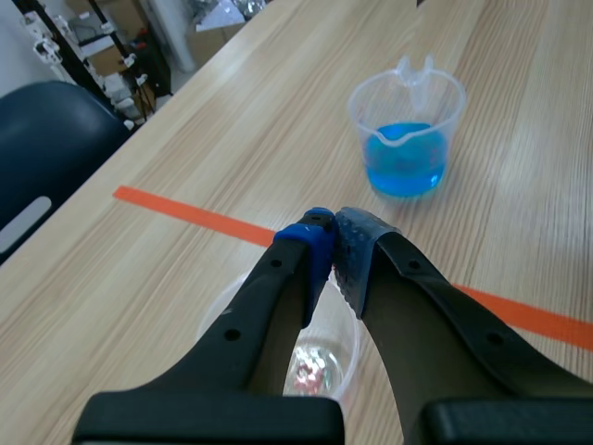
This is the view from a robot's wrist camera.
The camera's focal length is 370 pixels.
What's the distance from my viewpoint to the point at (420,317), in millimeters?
Estimated at 78 millimeters.

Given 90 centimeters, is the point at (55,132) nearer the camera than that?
Yes

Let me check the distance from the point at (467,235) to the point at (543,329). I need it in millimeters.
roughly 90 millimeters

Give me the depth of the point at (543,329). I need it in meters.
0.25 meters.

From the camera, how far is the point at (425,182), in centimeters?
Looks like 32 centimeters.

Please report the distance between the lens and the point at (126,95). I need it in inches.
The camera is 76 inches from the point at (126,95).

